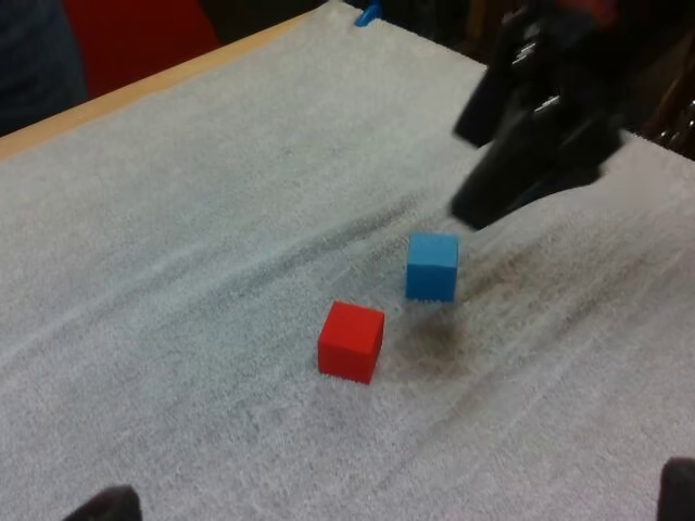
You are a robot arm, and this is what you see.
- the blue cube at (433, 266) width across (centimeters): 4
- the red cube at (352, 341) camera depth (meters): 0.45
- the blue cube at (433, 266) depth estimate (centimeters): 51
